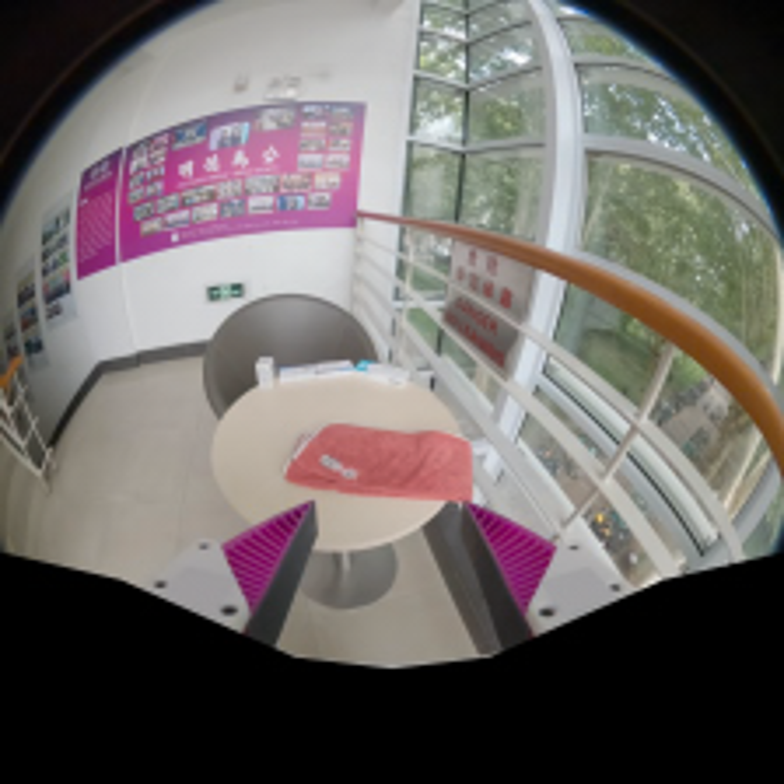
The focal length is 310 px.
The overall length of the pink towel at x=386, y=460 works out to 36.2 centimeters.
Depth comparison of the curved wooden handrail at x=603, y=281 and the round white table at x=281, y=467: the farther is the round white table.
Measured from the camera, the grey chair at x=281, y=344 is 140.6 centimeters away.
